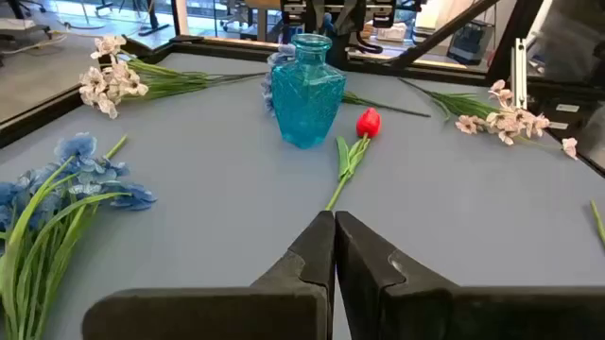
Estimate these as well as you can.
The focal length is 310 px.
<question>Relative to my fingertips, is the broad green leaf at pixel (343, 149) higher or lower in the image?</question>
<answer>higher</answer>
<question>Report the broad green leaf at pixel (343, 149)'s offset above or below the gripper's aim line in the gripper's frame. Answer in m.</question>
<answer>0.048 down</answer>
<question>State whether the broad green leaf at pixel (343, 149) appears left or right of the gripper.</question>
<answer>right</answer>
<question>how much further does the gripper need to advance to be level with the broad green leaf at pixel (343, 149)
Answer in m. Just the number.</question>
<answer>0.275</answer>
